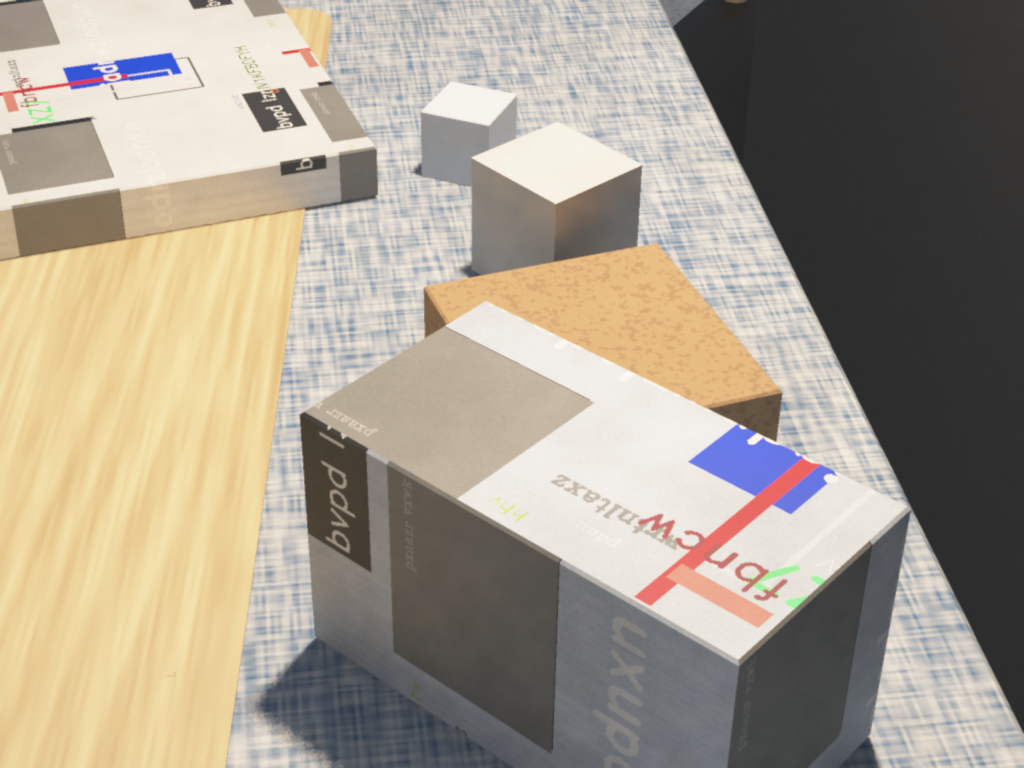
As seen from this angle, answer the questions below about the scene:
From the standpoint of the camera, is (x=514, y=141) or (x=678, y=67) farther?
(x=678, y=67)

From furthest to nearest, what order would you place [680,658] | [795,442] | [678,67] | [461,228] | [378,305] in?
[678,67], [461,228], [378,305], [795,442], [680,658]

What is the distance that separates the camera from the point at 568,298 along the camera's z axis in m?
0.558

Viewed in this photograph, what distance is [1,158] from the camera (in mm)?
641

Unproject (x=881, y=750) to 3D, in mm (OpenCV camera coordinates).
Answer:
(91, 90, 445)

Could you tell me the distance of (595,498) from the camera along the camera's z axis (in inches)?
16.01

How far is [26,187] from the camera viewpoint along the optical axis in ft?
2.047

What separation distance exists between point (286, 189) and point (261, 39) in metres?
0.104

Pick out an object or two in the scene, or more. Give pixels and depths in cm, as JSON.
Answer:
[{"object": "box", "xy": [593, 560], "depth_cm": 38.9}]

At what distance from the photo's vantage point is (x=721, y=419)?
43.1 cm

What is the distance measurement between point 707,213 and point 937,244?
27.5 centimetres

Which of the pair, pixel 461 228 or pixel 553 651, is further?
pixel 461 228

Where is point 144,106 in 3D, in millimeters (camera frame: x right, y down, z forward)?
(-137, -104, 675)

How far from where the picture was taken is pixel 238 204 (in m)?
0.644

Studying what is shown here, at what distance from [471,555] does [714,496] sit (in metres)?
0.057

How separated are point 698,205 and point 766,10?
550 mm

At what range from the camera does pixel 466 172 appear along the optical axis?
0.669 meters

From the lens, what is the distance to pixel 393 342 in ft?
1.928
